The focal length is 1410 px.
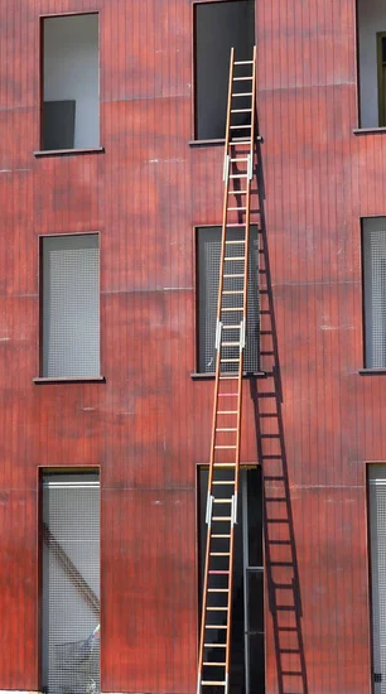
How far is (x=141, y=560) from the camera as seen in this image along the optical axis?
23.0 m

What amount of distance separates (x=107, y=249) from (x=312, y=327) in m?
3.70

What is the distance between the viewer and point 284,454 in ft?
74.4

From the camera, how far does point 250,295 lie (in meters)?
23.1

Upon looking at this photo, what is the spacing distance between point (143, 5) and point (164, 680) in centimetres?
1121

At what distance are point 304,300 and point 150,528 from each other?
446cm

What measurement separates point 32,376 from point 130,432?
6.41 feet

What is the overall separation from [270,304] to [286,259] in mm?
787

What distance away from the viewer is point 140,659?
74.9 feet

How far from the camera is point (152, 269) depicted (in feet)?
77.1

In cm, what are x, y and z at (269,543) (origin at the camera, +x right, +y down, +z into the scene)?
(122, 313, 2256)

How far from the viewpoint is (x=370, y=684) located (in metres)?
22.0

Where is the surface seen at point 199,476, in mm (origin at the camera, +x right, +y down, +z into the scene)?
(113, 2109, 23057)

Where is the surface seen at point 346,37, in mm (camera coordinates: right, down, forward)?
(2503, -5058, 23114)

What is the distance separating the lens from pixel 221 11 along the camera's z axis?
23.9 meters

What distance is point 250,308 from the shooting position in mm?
23114

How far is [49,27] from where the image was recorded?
24.5 metres

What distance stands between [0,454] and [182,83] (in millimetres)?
6924
